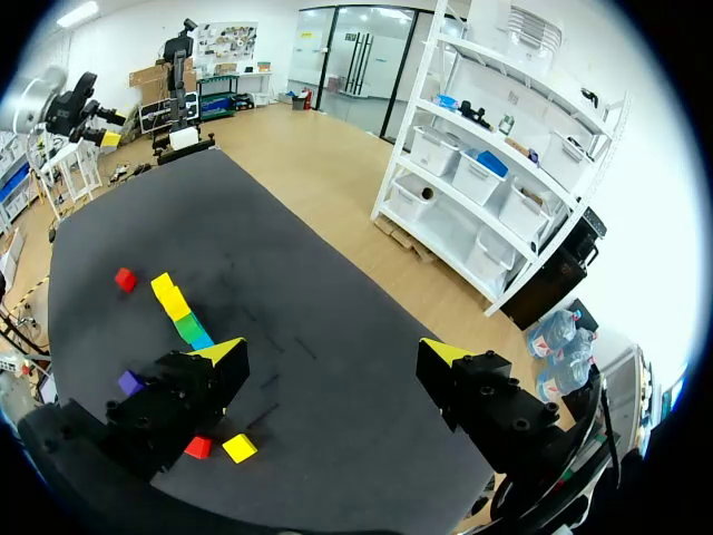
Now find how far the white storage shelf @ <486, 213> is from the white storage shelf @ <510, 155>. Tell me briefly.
approx 36.0 cm
